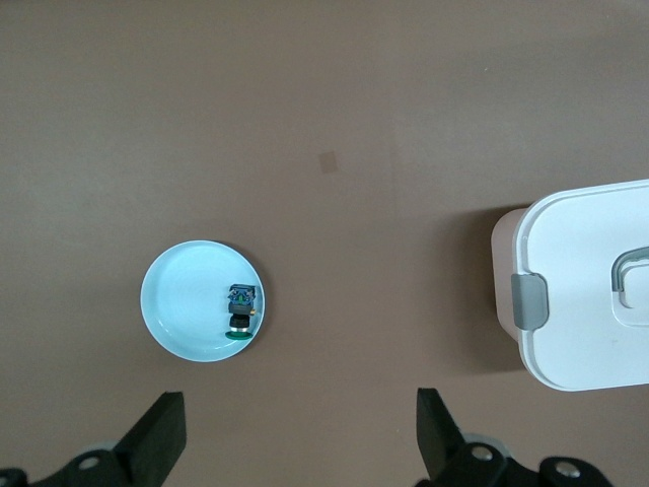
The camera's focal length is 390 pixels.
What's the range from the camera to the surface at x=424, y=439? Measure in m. Its depth is about 0.136 m.
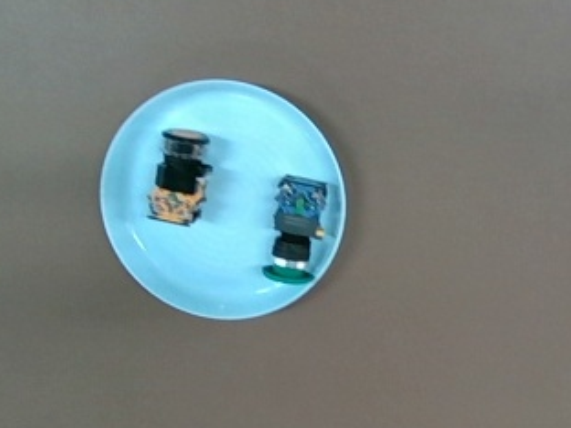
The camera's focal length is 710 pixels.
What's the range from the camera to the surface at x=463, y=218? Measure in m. Its depth is about 0.540 m.
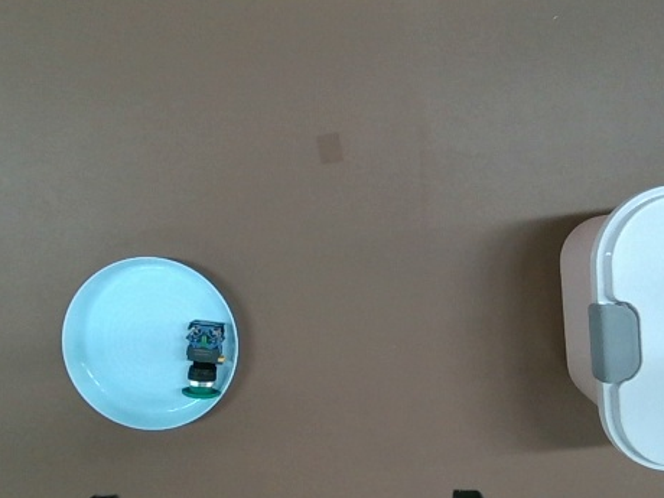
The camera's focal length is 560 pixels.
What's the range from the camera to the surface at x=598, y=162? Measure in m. Its depth is about 0.593 m.
